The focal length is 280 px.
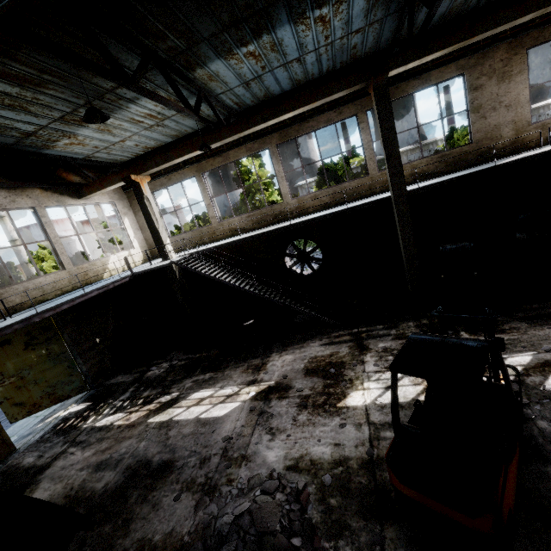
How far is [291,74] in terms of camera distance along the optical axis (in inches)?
425

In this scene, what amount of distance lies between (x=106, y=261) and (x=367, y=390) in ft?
41.8

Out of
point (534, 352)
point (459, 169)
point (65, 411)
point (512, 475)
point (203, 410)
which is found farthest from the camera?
point (459, 169)

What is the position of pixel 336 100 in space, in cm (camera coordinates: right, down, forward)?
(259, -748, 1177)

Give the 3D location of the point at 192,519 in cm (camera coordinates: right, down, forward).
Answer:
(-152, 448, 505)

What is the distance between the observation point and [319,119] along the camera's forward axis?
12195mm

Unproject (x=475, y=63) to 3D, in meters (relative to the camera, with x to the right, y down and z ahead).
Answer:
(7.62, -8.08, 10.48)

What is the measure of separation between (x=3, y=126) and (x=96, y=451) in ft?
33.4

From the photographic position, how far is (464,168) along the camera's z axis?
11.6m

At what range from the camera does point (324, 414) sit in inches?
256

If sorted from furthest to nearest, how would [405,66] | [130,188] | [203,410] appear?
1. [130,188]
2. [405,66]
3. [203,410]

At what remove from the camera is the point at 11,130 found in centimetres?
889

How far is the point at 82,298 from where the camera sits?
30.4 feet

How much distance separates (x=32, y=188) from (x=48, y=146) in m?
1.74

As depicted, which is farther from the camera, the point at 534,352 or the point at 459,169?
the point at 459,169

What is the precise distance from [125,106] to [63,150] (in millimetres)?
4078

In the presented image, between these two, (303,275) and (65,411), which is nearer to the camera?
(65,411)

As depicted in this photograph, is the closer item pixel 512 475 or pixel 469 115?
pixel 512 475

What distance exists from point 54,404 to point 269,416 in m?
9.83

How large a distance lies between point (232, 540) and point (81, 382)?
10293 mm

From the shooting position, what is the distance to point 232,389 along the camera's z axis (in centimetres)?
855

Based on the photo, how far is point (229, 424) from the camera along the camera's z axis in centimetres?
716

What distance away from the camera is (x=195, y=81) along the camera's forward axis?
9.26 m
